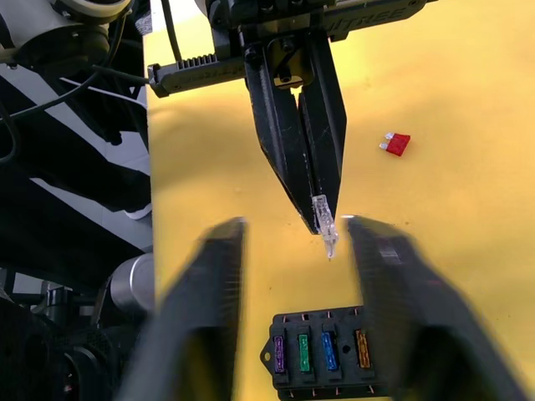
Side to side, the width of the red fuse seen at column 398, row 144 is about 2 cm.
